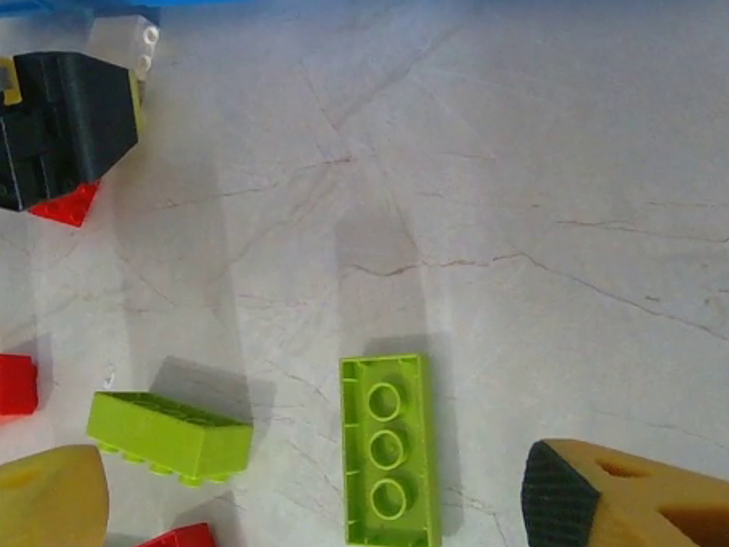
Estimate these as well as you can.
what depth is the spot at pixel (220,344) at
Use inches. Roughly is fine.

The spot at pixel (220,344) has a depth from the camera of 11in.

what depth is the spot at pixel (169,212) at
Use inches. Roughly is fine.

The spot at pixel (169,212) has a depth from the camera of 12in.

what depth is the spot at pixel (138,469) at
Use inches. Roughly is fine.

The spot at pixel (138,469) has a depth from the camera of 11in.

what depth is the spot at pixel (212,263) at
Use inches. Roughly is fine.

The spot at pixel (212,263) has a depth from the camera of 11in.

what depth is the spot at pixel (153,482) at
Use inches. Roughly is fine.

The spot at pixel (153,482) has a depth from the camera of 11in.

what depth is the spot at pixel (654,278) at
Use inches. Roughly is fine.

The spot at pixel (654,278) has a depth from the camera of 8in.

